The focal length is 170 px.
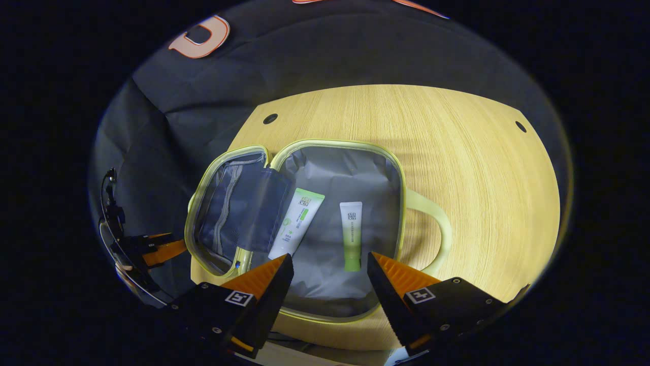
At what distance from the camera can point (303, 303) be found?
0.208 m

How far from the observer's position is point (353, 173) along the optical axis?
0.285 metres

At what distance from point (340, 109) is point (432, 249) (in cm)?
42.4

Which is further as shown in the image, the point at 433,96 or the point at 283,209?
the point at 433,96

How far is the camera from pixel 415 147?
0.289 metres

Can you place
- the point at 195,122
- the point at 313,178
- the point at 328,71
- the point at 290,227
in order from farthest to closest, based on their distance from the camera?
1. the point at 195,122
2. the point at 328,71
3. the point at 313,178
4. the point at 290,227

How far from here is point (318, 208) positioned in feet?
0.913

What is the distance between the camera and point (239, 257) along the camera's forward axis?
0.212 m

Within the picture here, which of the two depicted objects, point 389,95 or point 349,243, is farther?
point 389,95

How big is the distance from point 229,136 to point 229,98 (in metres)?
0.208

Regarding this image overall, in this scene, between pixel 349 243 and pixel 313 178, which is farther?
pixel 313 178

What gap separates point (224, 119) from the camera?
0.538 m

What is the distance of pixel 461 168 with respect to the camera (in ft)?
0.784

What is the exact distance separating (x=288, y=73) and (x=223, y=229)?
1.711ft

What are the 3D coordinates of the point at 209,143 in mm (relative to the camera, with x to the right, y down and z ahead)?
(-531, -234, 583)

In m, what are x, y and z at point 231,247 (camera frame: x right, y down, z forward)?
(-0.190, 0.135, 0.270)

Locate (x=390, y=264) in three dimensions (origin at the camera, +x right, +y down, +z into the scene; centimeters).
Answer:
(5.4, 7.2, 11.5)

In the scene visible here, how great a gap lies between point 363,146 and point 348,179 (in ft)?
0.248

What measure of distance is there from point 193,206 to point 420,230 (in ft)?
1.579

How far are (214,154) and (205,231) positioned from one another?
537 millimetres

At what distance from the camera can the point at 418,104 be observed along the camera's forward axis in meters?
0.331

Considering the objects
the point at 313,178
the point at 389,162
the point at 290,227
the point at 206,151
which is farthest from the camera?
the point at 206,151

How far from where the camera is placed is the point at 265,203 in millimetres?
254
